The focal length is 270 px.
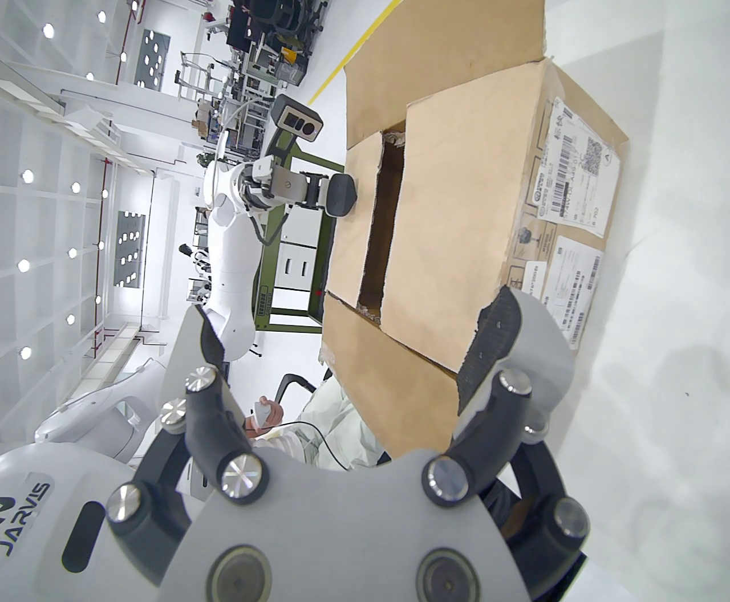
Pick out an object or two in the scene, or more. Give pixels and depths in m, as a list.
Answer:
- box (457, 199): 0.223 m

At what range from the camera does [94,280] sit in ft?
19.273

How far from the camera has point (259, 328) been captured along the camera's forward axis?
95.8 centimetres

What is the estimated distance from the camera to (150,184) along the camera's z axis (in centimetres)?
603.7

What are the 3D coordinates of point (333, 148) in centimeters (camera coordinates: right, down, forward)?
(-24.4, -135.6, 252.8)

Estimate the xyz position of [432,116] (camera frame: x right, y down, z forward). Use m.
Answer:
(0.069, -0.168, 0.251)

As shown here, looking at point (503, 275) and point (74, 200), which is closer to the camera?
point (503, 275)

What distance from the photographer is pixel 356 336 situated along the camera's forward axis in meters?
0.362

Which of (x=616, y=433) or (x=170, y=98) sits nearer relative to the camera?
(x=616, y=433)

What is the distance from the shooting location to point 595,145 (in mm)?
209

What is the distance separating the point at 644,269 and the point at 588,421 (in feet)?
0.518

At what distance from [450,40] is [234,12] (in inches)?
192.39

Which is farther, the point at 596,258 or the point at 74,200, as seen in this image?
the point at 74,200

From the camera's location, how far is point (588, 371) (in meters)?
0.265

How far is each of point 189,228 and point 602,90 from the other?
7171 millimetres

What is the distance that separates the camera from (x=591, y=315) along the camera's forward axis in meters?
0.266

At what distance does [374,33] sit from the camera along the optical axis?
31.0 centimetres

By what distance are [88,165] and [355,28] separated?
648.0 cm
